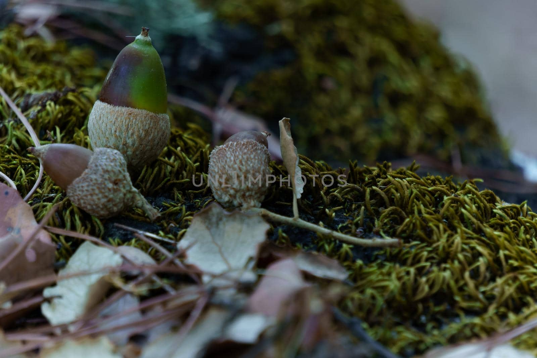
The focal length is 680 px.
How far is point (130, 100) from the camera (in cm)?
16.0
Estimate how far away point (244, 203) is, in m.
0.156
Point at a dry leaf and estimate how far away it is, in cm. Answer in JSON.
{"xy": [222, 240], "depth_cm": 14.0}
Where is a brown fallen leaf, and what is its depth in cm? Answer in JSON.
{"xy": [290, 162], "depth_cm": 15.3}
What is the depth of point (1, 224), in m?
0.147
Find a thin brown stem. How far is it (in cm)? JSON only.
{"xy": [328, 231], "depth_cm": 14.9}
